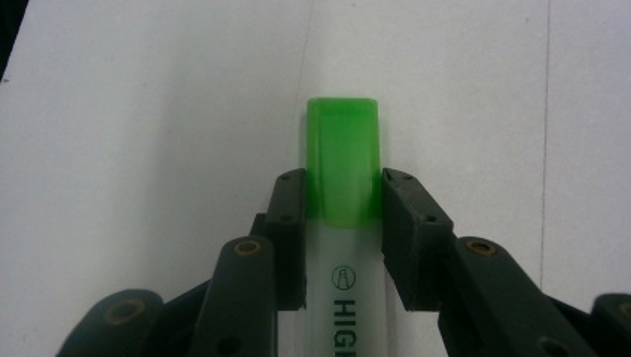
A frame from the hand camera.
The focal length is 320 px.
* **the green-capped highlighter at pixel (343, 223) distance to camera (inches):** 3.3
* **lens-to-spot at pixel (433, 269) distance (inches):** 2.7
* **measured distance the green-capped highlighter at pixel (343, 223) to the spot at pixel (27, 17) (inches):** 5.6
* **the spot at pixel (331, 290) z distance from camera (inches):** 3.1
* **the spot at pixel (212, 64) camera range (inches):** 4.7
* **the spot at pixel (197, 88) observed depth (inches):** 4.7
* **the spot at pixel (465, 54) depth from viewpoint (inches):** 4.8
